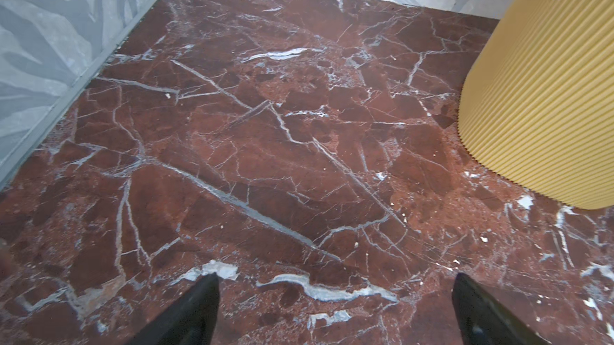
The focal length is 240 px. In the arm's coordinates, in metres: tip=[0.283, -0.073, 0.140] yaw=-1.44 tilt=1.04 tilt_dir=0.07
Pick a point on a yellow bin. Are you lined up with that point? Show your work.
Yellow bin: at (566, 112)
Going straight down, the gripper lands at: (315, 305)
Error right in the picture ≈ 0.190 m
Error up in the picture ≈ 0.120 m
Picture right, in the arm's axes = (cos(yaw), sin(yaw)) = (cos(-1.44), sin(-1.44)) = (0.130, -0.991)
Picture up, in the arm's axes = (-sin(yaw), cos(yaw)) = (0.991, 0.130)
Move = error right × picture right + error up × picture up = 0.190 × (0.130, -0.991) + 0.120 × (0.991, 0.130) = (0.144, -0.173) m
Goal = tip + move = (0.283, -0.073) + (0.144, -0.173) = (0.427, -0.246) m
Length of the move = √(0.144² + (-0.173)²) = 0.225 m
Lined up (within 0.02 m)? 0.225 ≥ 0.02, so no
